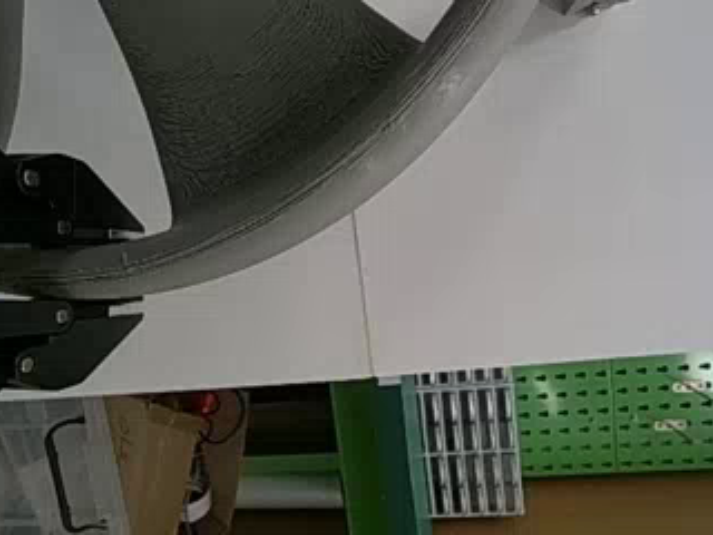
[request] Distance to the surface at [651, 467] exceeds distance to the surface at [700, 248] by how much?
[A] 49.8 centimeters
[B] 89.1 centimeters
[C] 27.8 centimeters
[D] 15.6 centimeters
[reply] B
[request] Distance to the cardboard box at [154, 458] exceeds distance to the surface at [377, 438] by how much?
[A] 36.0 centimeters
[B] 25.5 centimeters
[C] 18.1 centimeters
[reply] A
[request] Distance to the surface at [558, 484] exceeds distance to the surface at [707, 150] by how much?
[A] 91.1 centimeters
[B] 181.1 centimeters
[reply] A
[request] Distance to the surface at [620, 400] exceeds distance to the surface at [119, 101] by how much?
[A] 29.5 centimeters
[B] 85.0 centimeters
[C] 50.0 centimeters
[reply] B
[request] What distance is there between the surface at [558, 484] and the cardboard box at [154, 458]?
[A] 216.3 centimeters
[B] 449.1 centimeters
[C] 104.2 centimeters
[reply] C
